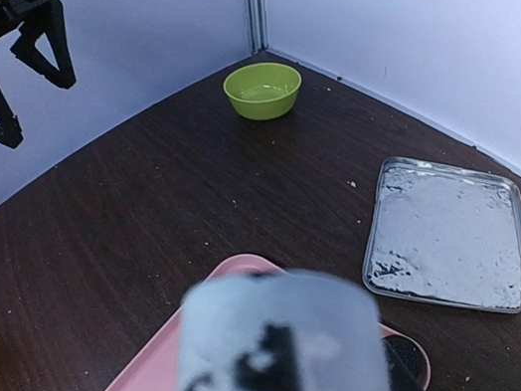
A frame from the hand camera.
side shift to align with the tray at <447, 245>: right 15 centimeters
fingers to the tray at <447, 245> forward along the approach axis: 22 centimeters
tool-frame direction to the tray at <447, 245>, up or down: down
